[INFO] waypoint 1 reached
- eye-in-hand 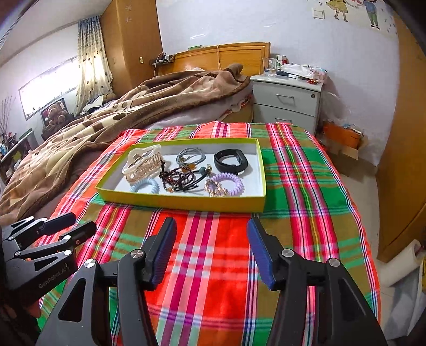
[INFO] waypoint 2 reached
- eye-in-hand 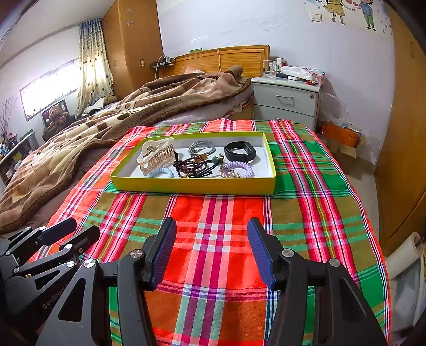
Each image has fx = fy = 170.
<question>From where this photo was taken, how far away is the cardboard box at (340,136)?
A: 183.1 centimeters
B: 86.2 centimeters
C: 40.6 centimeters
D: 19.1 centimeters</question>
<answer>B</answer>
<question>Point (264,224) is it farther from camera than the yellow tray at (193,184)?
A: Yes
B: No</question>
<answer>B</answer>
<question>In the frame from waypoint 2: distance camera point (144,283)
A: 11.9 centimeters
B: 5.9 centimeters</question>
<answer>B</answer>
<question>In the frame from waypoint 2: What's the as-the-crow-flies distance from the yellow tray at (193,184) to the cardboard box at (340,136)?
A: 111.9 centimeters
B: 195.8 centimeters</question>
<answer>A</answer>
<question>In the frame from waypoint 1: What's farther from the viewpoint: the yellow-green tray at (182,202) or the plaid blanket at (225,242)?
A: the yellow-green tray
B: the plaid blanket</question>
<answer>A</answer>
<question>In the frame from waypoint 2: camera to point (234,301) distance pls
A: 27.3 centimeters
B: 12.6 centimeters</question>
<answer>B</answer>
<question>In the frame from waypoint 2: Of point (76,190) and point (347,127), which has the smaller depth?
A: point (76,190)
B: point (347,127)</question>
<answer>A</answer>
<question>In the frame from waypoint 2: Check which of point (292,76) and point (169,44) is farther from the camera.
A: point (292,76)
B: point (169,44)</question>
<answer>B</answer>
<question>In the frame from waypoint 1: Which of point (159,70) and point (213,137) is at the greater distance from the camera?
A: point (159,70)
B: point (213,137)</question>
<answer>A</answer>
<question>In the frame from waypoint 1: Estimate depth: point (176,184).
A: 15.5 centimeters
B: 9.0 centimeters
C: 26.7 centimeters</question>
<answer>C</answer>
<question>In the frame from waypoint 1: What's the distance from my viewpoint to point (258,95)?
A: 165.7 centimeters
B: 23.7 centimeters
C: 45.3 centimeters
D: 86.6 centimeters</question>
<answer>D</answer>
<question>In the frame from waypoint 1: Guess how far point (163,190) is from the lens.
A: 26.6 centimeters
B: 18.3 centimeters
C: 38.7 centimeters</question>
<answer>A</answer>
